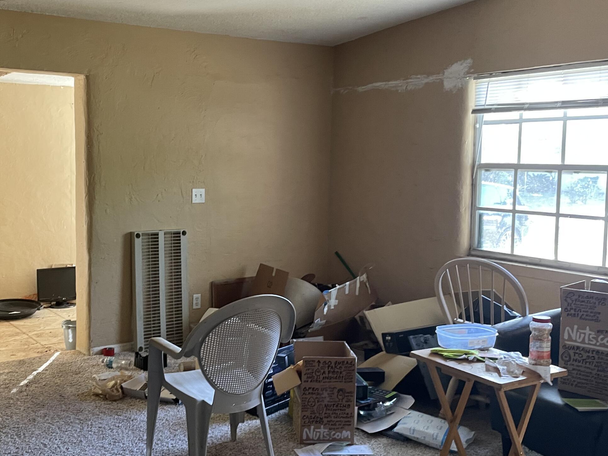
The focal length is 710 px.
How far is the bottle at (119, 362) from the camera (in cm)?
492.1
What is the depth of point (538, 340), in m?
2.855
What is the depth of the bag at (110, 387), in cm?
439.6
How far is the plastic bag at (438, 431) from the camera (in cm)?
371.3
